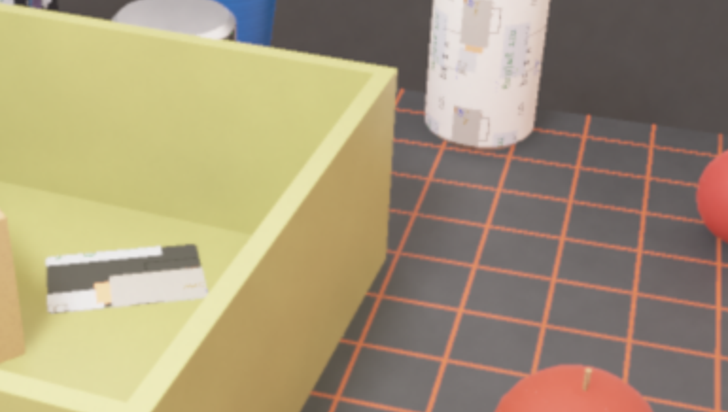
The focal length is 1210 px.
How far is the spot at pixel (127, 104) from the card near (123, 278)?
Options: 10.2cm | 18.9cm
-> 10.2cm
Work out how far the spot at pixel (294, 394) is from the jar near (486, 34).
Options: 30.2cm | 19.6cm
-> 30.2cm
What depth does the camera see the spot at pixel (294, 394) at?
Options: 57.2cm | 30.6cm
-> 57.2cm
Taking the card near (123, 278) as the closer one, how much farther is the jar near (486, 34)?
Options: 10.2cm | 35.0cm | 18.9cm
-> 10.2cm
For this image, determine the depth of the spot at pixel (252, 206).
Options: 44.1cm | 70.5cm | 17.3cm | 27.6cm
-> 70.5cm
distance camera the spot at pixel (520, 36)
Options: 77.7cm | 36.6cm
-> 77.7cm
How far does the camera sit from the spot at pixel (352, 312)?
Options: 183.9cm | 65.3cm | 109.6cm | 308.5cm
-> 65.3cm
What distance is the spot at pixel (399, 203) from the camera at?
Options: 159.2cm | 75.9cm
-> 75.9cm
